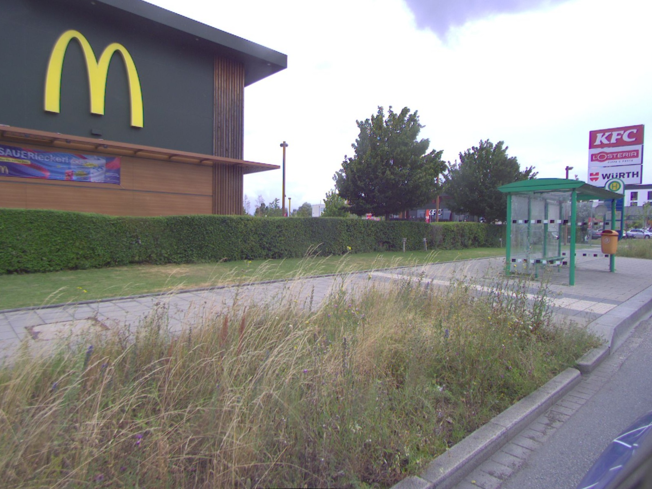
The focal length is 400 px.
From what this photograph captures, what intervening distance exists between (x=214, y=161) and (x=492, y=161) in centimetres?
1675

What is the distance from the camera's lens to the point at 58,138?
13644 mm

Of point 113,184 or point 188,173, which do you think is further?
point 188,173

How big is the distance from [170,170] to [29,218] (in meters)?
8.68

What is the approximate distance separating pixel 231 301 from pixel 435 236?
15.7 metres

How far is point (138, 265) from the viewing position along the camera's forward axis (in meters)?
10.4

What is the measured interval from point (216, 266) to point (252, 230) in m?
2.35

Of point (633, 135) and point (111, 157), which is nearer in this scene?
point (111, 157)

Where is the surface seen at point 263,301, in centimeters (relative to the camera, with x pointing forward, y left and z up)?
(668, 104, -91)

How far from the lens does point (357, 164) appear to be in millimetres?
17621

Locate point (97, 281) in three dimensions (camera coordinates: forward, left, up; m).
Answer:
(7.98, 4.65, -0.73)

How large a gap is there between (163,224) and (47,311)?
5480 mm

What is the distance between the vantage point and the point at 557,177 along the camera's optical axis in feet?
33.9

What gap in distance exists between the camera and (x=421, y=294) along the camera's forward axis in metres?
5.26

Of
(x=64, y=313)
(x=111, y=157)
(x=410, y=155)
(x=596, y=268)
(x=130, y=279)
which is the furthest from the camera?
(x=410, y=155)

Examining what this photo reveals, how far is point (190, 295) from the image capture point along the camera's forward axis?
23.3 feet

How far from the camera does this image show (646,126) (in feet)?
251

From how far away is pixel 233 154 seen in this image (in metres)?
19.1

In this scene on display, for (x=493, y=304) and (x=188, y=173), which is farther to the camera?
(x=188, y=173)

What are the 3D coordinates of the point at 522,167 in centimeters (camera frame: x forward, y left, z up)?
(2550, -1197, 456)

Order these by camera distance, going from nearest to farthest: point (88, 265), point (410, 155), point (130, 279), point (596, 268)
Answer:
point (130, 279) < point (88, 265) < point (596, 268) < point (410, 155)

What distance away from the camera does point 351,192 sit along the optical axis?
18.6 m

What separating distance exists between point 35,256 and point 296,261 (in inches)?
267
